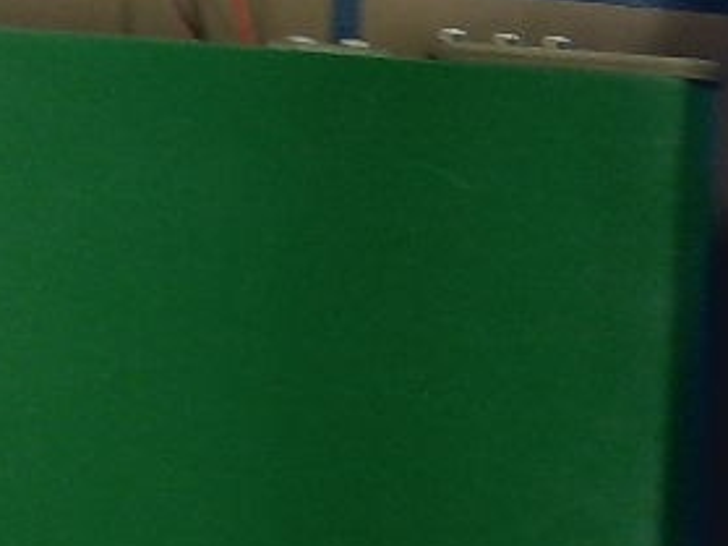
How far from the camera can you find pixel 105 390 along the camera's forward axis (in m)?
0.310

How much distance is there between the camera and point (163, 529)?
312 millimetres

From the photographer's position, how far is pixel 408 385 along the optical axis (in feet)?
1.051

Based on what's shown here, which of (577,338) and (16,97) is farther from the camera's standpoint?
(577,338)

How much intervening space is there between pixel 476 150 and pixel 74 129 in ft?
0.343

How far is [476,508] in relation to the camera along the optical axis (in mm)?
322

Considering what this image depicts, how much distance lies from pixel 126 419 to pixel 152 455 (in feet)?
0.038

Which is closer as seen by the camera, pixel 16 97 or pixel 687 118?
pixel 16 97

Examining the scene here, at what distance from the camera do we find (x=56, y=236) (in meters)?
0.308

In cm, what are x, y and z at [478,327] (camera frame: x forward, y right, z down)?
(32.2, 3.0, 1.4)

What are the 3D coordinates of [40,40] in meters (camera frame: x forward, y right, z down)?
(0.305, -0.082, -0.059)

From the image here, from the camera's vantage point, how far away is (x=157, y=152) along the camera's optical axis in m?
0.310

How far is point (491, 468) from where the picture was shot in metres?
0.323

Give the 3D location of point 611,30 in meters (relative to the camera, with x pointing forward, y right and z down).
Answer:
(0.398, 0.081, -0.079)

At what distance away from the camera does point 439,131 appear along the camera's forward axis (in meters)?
0.320

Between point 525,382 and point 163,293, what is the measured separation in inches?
3.87

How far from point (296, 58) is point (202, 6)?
0.263 feet

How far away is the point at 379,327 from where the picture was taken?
1.047 feet

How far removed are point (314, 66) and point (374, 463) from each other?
0.105 meters
